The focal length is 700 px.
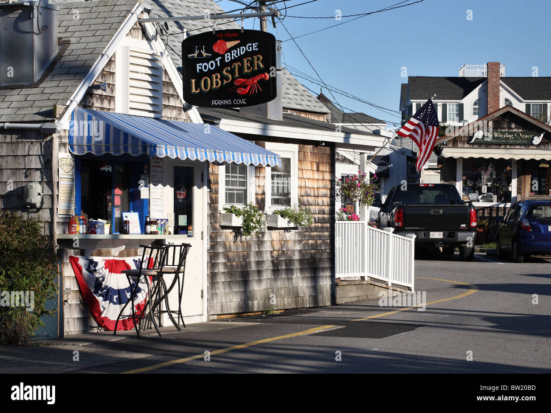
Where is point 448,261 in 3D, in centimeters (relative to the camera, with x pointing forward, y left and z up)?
(2150, -532, -169)

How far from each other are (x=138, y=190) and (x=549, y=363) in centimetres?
607

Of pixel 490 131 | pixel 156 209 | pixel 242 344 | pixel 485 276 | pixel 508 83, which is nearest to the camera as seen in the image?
pixel 242 344

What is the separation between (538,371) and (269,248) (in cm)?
622

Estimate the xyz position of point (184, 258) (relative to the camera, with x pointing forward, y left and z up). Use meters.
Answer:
(9.52, 1.24, -0.72)

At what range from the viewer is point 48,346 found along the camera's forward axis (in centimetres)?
842

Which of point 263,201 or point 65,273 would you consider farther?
point 263,201

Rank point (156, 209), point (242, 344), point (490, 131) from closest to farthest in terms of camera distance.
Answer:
point (242, 344) < point (156, 209) < point (490, 131)

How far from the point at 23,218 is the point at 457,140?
77.0 feet

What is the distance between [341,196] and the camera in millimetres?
14770

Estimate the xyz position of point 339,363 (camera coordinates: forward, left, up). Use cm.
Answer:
(730, -67, -165)

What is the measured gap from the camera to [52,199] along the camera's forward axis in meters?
9.23

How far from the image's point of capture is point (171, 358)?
7.75 metres

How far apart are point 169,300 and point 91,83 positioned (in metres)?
3.48

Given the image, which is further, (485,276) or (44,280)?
(485,276)

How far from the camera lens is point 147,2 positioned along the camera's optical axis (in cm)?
1638

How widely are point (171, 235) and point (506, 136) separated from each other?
23052 millimetres

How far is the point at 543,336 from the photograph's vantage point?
9152 mm

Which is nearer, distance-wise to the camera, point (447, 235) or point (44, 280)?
point (44, 280)

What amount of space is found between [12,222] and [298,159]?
569cm

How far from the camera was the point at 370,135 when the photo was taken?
46.3ft

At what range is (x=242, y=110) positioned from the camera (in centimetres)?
1389

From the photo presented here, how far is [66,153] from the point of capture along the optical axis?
941cm
